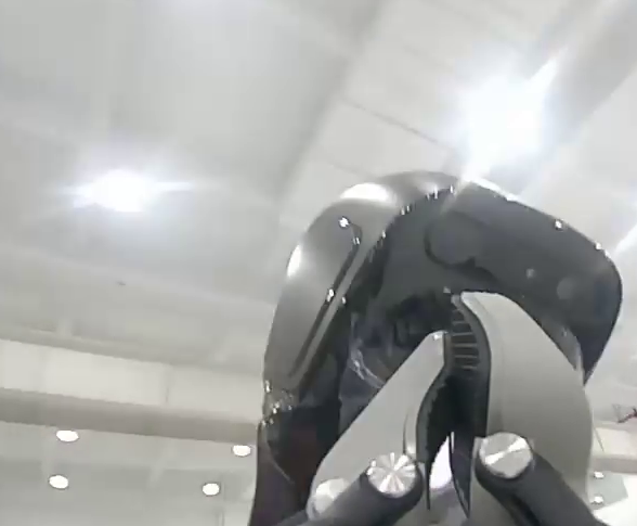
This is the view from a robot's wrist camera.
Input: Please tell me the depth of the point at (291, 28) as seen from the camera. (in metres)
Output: It's 2.643 metres away.
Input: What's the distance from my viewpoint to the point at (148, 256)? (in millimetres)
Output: The depth is 3745 millimetres.
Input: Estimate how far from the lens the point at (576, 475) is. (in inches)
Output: Maybe 3.3 inches.
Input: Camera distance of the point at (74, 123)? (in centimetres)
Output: It's 302.6 centimetres away.
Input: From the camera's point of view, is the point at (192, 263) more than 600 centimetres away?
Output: no
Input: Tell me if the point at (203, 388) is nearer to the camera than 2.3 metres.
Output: no
